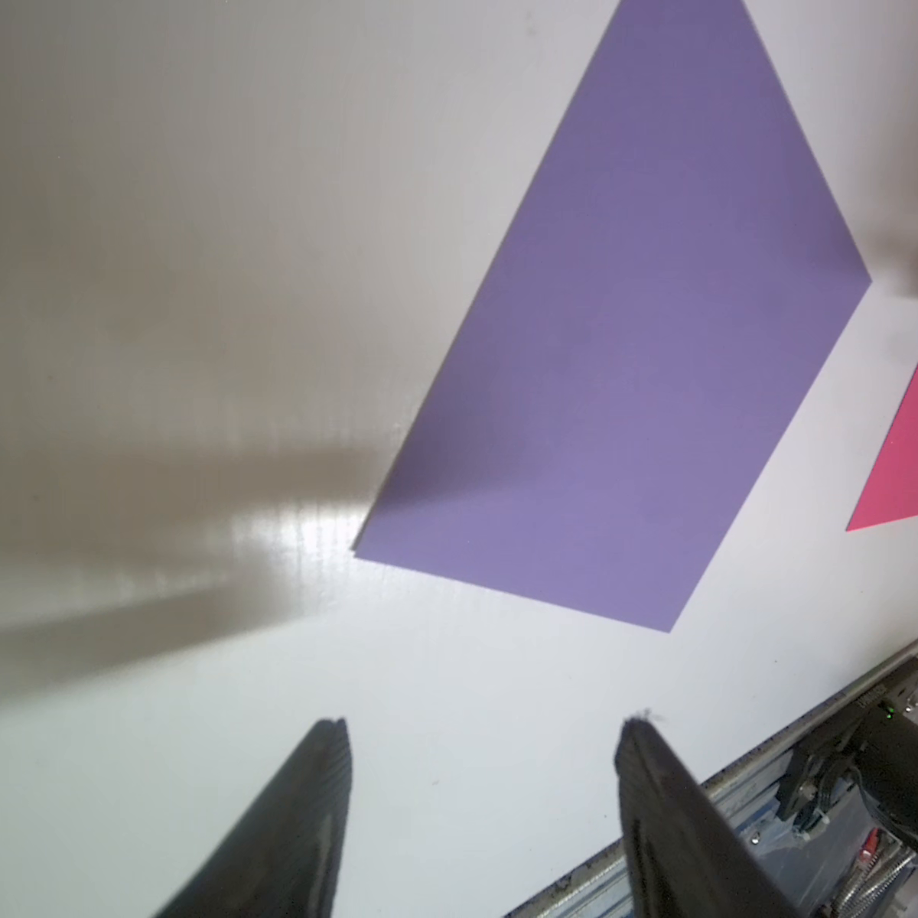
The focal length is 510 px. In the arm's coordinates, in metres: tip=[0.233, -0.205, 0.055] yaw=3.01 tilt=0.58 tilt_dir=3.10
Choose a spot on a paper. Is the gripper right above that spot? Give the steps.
Paper: pixel (673, 288)
Where the gripper would land: (388, 608)
Offset right in the image: about 0.086 m
Offset up in the image: about 0.068 m
Image right, in the arm's axes = (cos(yaw), sin(yaw)) = (cos(3.01), sin(3.01)) = (-0.991, 0.131)
Image up, in the arm's axes = (-sin(yaw), cos(yaw)) = (-0.131, -0.991)
Move = offset right * image right + offset up * image up = 0.086 * (-0.991, 0.131) + 0.068 * (-0.131, -0.991) = (-0.094, -0.056) m
Target = tip + move = (0.233, -0.205) + (-0.094, -0.056) = (0.139, -0.261) m
Distance to move = sqrt((-0.094)^2 + (-0.056)^2) = 0.109 m
Lined up (within 0.02 m)? 0.109 >= 0.02, so no
